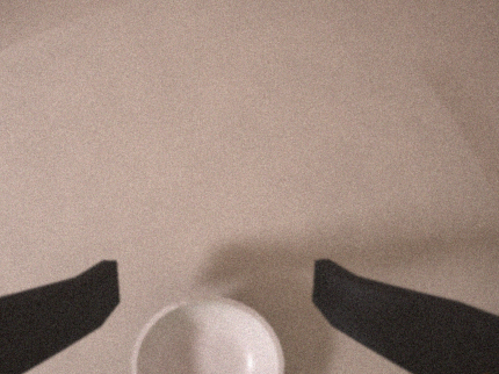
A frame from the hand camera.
The bowl at <207, 366>: offset from the fingertips, in the hand frame?
=> left: 5mm, down: 54mm and forward: 10mm
Along the approach axis only, how far from the fingertips to the spot at <398, 189>?
=> about 61mm
For alignment with the spot at <398, 189>, how much vertical motion in the tool frame does the gripper need?
=> up: 42mm
to point at the spot at <262, 314> how must the gripper move in left right and up down
=> right: 27mm and down: 29mm
